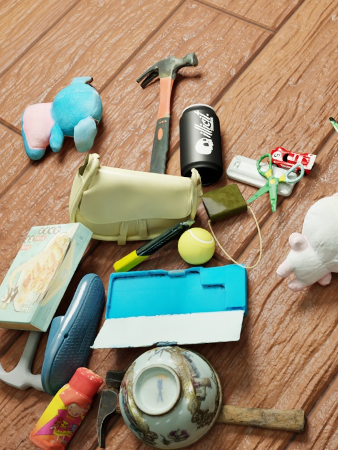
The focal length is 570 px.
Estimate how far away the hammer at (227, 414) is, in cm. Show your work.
Edges: (96, 428), (304, 411)
Physical size parallel to the image plane ≈ 32.8 cm
Apparent size = √((304 - 96)² + (428 - 411)²) = 209 px
Distance from the camera = focal length × physical size / apparent size = 570 × 32.8 / 209 = 89.5 cm
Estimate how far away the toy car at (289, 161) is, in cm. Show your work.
Edges: (270, 153), (313, 165)
Physical size parallel to the image plane ≈ 8.4 cm
Apparent size = √((313 - 270)² + (165 - 153)²) = 45 px
Distance from the camera = focal length × physical size / apparent size = 570 × 8.4 / 45 = 106.4 cm
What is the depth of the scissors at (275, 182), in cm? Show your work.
Edges: (264, 154), (251, 203)
Physical size parallel to the image plane ≈ 9.4 cm
Apparent size = √((264 - 251)² + (203 - 154)²) = 51 px
Distance from the camera = focal length × physical size / apparent size = 570 × 9.4 / 51 = 105.1 cm
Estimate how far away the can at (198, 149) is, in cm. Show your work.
Edges: (199, 103), (203, 186)
Physical size parallel to the image plane ≈ 15.9 cm
Apparent size = √((203 - 199)² + (186 - 103)²) = 83 px
Distance from the camera = focal length × physical size / apparent size = 570 × 15.9 / 83 = 109.2 cm
